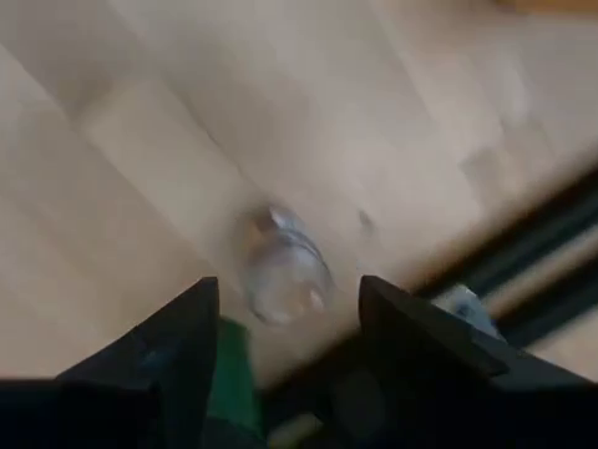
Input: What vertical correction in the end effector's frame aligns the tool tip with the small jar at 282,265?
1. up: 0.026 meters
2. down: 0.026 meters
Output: 2
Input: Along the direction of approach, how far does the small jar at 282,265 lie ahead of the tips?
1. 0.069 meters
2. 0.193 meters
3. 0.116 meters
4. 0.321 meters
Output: 1
